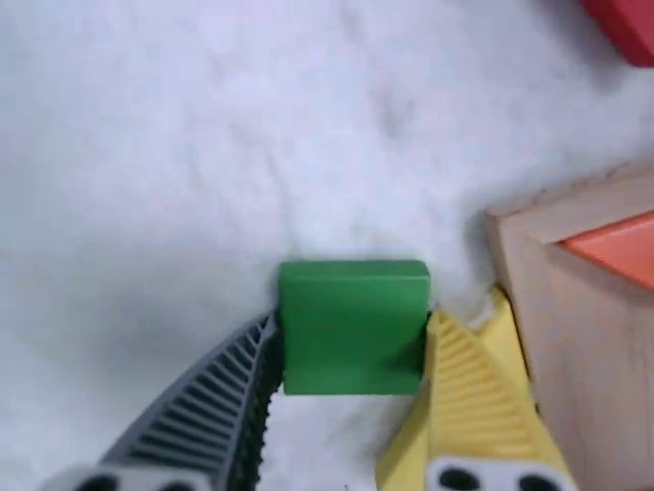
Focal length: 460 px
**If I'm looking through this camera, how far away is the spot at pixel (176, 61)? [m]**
0.097

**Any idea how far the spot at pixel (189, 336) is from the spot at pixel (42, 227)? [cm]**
4.4

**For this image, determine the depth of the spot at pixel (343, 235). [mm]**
112

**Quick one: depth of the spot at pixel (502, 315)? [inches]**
4.4

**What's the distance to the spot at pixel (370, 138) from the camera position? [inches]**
4.0

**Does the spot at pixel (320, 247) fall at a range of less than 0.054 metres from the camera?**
No.

